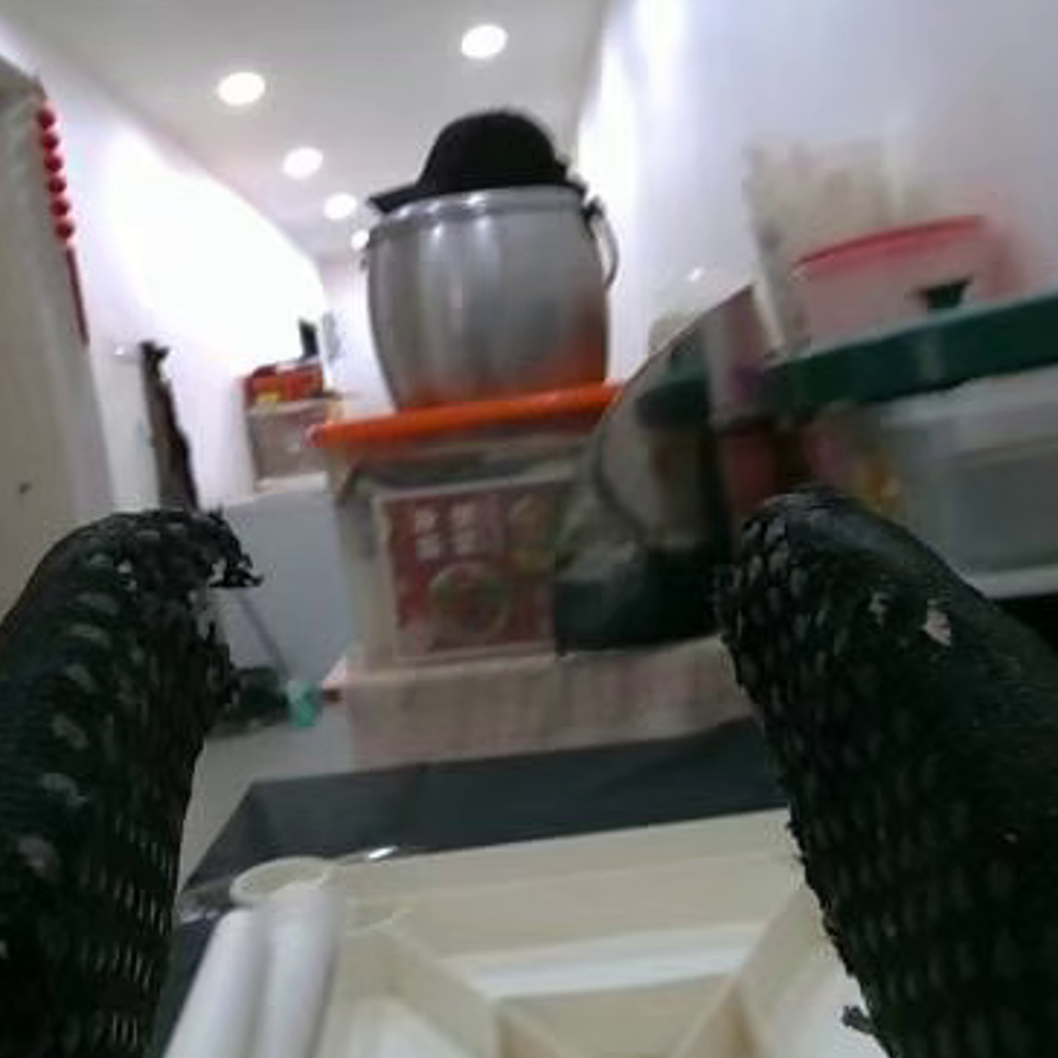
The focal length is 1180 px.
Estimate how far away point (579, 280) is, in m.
1.415
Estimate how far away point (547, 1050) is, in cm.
46.6
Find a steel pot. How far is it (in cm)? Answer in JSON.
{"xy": [489, 283], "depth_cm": 138.5}
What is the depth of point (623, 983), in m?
0.507
